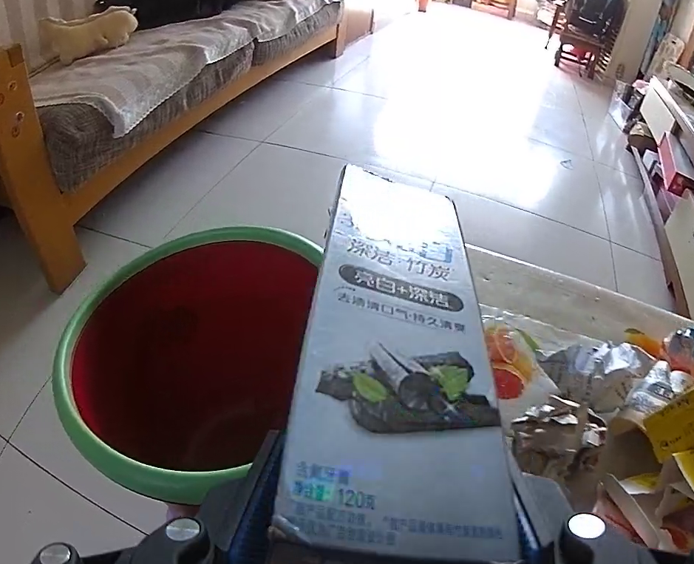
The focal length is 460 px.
distance the spot at (661, 209) and the spot at (681, 500)
In metres, please. Answer in JSON. -> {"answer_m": 1.45}
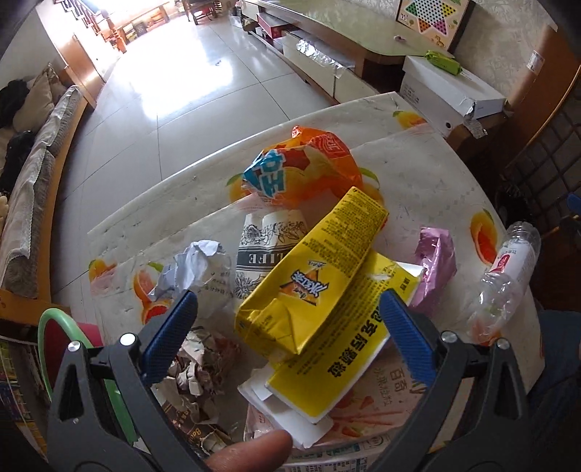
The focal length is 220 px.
distance the spot at (287, 407) and the spot at (329, 320)
In metres, please. Answer in JSON. -> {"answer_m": 0.07}
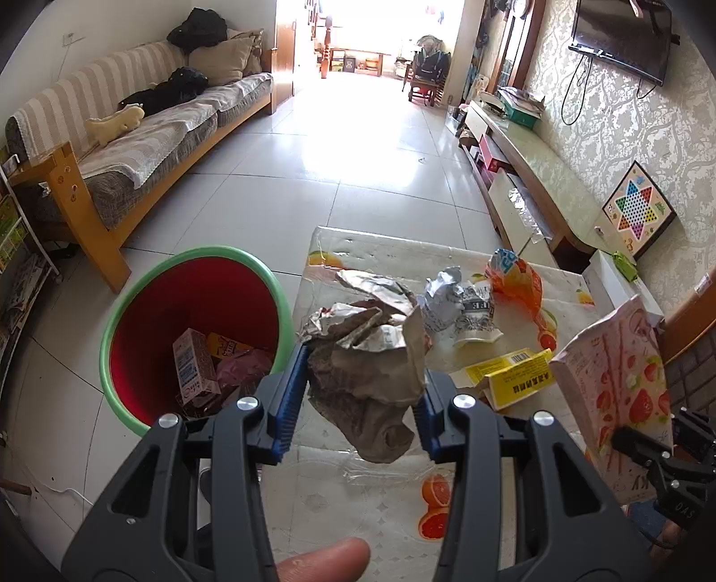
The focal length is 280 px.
distance the spot at (189, 78) and the spot at (455, 57)
In metres, please. Answer in JSON. -> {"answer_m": 2.65}
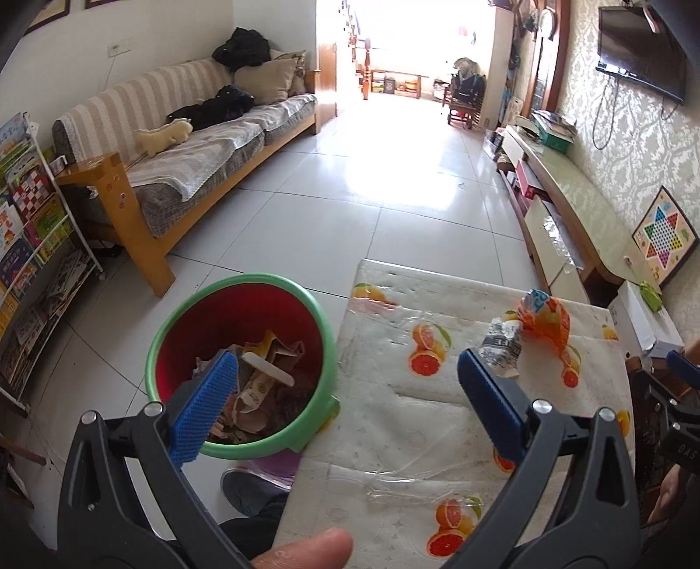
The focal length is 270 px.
distance the spot at (232, 185) and the spot at (487, 170)
In metres, please. Answer in JSON. -> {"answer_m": 1.80}
